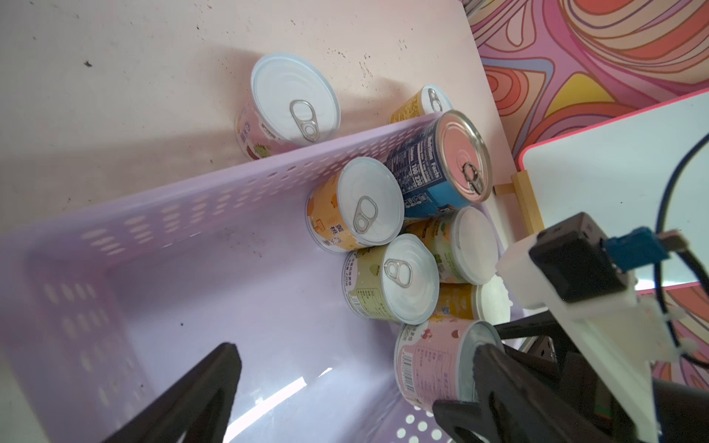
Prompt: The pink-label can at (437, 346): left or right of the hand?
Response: I'm going with right.

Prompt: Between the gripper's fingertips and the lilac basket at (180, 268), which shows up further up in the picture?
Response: In the picture, the lilac basket at (180, 268) appears further up.

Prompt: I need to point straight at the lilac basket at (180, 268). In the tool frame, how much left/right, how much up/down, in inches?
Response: In the tool frame, pointing the fingers straight at the lilac basket at (180, 268) calls for a shift of 4.9 in to the left and 0.9 in down.

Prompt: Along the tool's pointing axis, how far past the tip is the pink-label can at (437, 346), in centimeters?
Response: 7.3 cm forward.

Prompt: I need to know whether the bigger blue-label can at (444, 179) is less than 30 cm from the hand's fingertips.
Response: Yep

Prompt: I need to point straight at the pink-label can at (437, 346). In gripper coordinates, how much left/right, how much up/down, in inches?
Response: The in-plane displacement from the gripper axis to the pink-label can at (437, 346) amounts to 2.6 in to the right and 3.5 in down.

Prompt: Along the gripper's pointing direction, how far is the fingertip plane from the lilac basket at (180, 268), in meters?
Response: Around 0.081 m to go.

